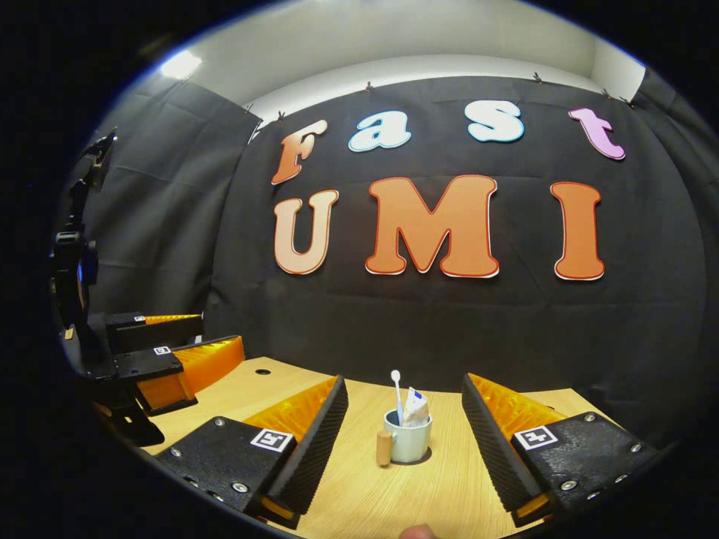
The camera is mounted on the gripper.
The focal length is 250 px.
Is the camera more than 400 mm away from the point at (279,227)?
Yes
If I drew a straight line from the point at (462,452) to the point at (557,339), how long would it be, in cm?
Approx. 41.2 cm
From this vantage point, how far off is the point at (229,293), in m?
Approx. 0.900 m
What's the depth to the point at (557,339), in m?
Approx. 0.432 m
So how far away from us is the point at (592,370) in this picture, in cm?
Approx. 36.2 cm
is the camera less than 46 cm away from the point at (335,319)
No
